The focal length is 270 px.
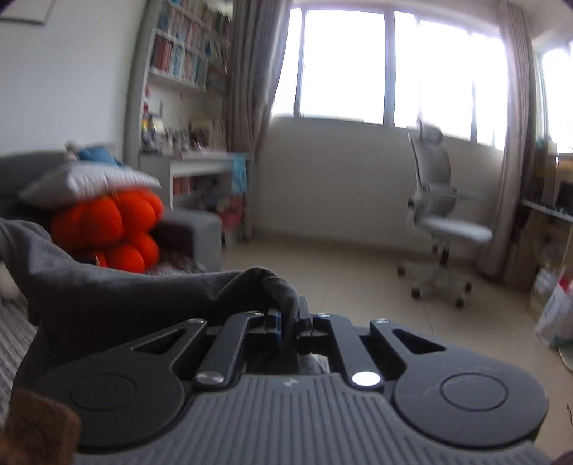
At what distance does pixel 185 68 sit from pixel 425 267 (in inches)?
82.34

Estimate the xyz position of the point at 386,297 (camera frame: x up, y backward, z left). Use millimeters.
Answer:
(-339, -1435, -568)

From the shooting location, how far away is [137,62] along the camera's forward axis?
42.21 inches

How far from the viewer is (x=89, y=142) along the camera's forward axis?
968 mm

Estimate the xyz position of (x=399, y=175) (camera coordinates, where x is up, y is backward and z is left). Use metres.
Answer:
(0.482, -1.897, -0.864)

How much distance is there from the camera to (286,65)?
185.7 cm

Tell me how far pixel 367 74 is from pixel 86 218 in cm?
209.3

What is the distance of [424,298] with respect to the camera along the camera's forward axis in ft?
4.66

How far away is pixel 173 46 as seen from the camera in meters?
1.22

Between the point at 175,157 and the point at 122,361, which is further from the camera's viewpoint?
the point at 175,157

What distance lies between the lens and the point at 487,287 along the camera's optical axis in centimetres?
153.0

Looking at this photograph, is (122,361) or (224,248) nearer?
(122,361)

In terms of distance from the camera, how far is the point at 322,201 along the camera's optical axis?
210.0 centimetres

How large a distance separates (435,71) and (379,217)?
4.421 feet

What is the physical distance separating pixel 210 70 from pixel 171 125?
52.4cm

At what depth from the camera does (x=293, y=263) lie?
1837 millimetres

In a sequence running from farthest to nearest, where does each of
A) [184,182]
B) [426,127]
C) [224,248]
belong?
[224,248] → [184,182] → [426,127]

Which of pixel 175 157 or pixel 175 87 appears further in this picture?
pixel 175 87

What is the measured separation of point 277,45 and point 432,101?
4.239 ft

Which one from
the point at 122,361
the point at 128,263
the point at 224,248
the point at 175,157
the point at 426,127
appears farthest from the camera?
the point at 224,248

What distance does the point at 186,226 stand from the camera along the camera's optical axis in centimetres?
75.1

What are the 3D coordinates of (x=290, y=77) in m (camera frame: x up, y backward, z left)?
(1.303, -1.887, -0.021)

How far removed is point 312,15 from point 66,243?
7.870 feet
